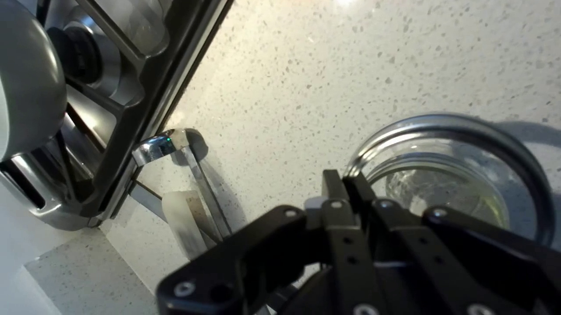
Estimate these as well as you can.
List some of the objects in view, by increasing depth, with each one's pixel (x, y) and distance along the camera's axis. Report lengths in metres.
1. grey pot: [33, 97]; 0.301 m
2. gas stove: [127, 64]; 0.394 m

